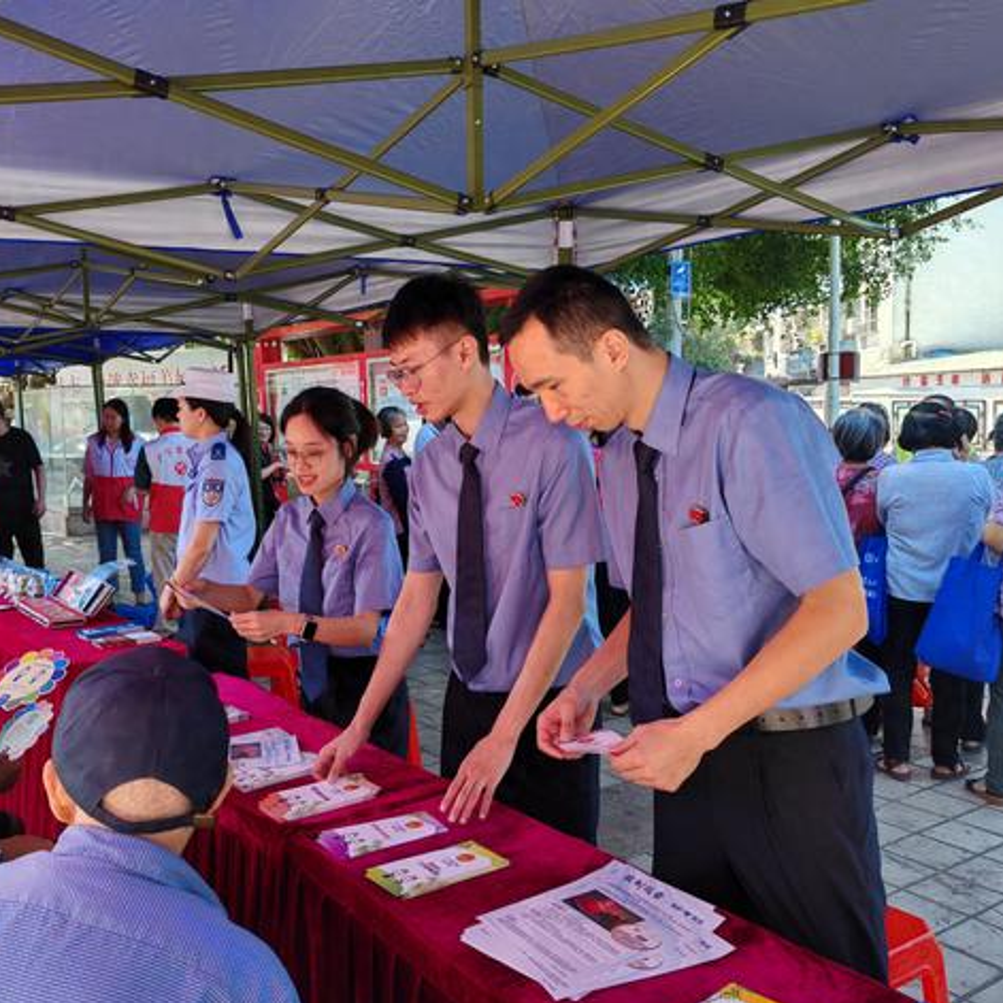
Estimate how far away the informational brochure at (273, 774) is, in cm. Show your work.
Edges: (232, 778), (313, 767)
Real size ≈ 17.9 cm
Size in pixels = √((313 − 232)² + (778 − 767)²) = 82 px
Focal length ≈ 930 px
Distance = focal length × real size ÷ size in pixels = 930 × 17.9 ÷ 82 = 203.0 cm
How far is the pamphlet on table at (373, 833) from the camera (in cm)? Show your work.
Edges: (321, 847), (442, 823)
Real size ≈ 22.3 cm
Size in pixels = √((442 − 321)² + (847 − 823)²) = 123 px
Distance = focal length × real size ÷ size in pixels = 930 × 22.3 ÷ 123 = 168.6 cm
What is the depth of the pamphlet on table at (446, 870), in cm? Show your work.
Edges: (377, 886), (499, 854)
Real size ≈ 20.7 cm
Size in pixels = √((499 − 377)² + (886 − 854)²) = 126 px
Distance = focal length × real size ÷ size in pixels = 930 × 20.7 ÷ 126 = 152.8 cm
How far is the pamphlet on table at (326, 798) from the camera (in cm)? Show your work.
Edges: (262, 813), (375, 783)
Real size ≈ 23.4 cm
Size in pixels = √((375 − 262)² + (813 − 783)²) = 117 px
Distance = focal length × real size ÷ size in pixels = 930 × 23.4 ÷ 117 = 186.0 cm
